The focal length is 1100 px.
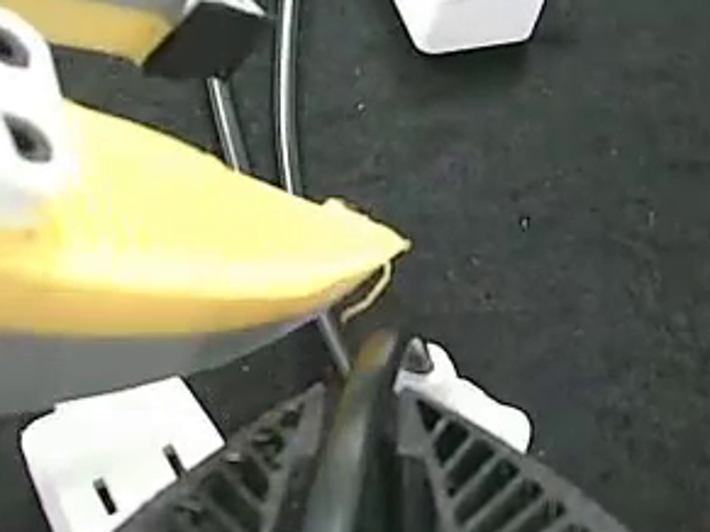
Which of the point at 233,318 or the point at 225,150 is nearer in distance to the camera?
the point at 233,318

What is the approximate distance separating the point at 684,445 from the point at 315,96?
0.11m

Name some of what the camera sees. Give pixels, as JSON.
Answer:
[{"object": "small white plug", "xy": [464, 403]}]

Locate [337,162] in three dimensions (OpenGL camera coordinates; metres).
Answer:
(-0.004, 0.022, -0.236)

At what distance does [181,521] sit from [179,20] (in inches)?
2.73

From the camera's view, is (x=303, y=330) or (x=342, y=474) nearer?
(x=342, y=474)

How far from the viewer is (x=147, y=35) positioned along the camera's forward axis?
14.6 cm

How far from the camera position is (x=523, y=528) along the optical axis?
0.336 feet

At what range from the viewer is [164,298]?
10.3cm

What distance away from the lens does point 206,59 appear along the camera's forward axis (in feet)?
0.51

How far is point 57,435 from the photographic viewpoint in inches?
7.33

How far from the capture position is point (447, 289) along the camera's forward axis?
22.6cm

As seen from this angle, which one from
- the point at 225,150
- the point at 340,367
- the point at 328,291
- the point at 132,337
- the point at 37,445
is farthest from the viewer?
the point at 225,150

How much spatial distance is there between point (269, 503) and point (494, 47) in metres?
0.17

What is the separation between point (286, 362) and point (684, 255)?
91mm

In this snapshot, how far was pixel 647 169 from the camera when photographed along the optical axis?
9.74 inches

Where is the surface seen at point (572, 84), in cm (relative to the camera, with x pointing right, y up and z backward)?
(5.0, 4.2, -25.5)

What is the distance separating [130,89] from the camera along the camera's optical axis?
23.6cm
